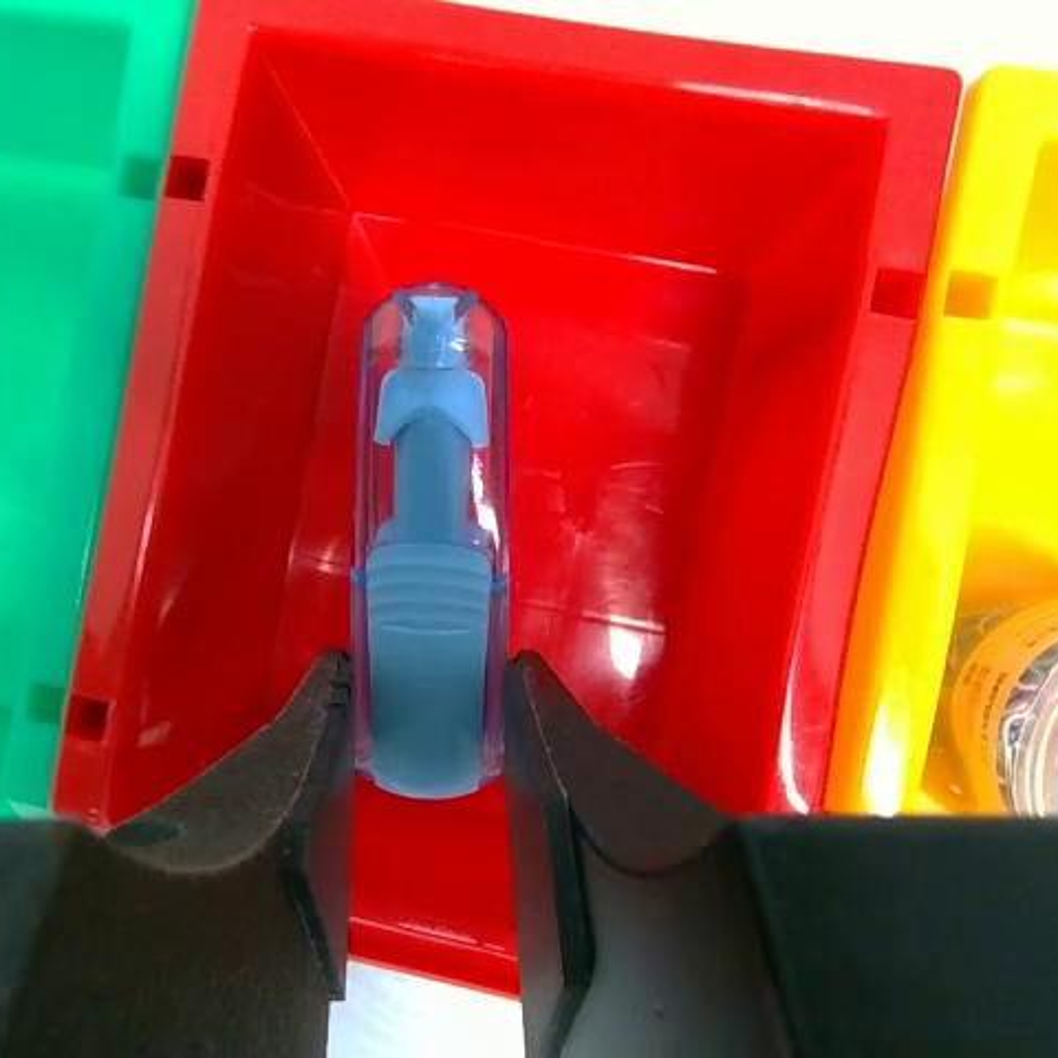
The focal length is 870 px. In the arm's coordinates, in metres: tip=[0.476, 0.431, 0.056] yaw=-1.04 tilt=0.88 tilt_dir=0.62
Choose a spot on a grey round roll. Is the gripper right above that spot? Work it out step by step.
Grey round roll: at (1052, 706)
Spot straight below the gripper: (433, 671)
Error right in the picture: about 0.110 m
Error up in the picture: about -0.009 m
Picture right, in the arm's axes = (cos(yaw), sin(yaw)) = (cos(-1.04), sin(-1.04)) = (0.506, -0.862)
Picture up, in the arm's axes = (-sin(yaw), cos(yaw)) = (0.862, 0.506)
Move = error right * picture right + error up * picture up = 0.110 * (0.506, -0.862) + (-0.009) * (0.862, 0.506) = (0.048, -0.099) m
New position = tip + move = (0.476, 0.431) + (0.048, -0.099) = (0.524, 0.332) m
Length of the move = sqrt(0.048^2 + (-0.099)^2) = 0.110 m
Lined up (within 0.02 m)? 0.110 >= 0.02, so no
